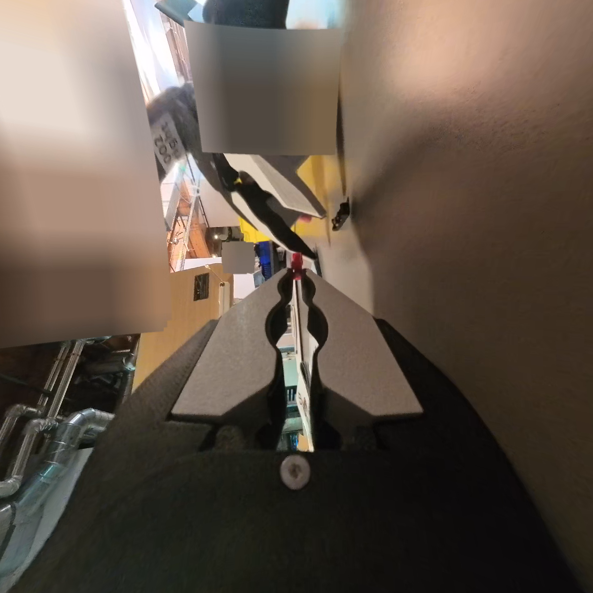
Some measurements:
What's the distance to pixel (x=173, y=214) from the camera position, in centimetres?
It's about 503.9 cm away.
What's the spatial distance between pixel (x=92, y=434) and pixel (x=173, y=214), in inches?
The distance is about 152.3 in.
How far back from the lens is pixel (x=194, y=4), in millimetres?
Around 891 mm.
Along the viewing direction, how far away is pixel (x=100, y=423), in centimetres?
It's roughly 255.6 cm from the lens.
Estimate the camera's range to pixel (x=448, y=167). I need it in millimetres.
It's about 70 mm away.
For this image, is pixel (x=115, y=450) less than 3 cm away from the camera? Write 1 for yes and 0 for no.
0
